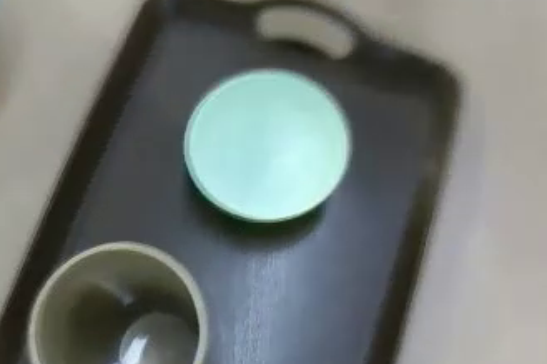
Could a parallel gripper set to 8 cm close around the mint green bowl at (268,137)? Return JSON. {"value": false}
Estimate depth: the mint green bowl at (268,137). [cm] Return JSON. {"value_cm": 43.5}
